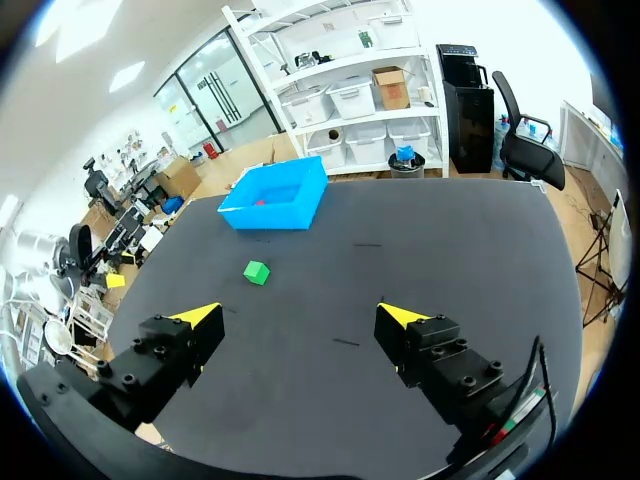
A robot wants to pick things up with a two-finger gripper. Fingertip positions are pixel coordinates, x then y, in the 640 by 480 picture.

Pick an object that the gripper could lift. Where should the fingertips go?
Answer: [[250, 287], [266, 263]]

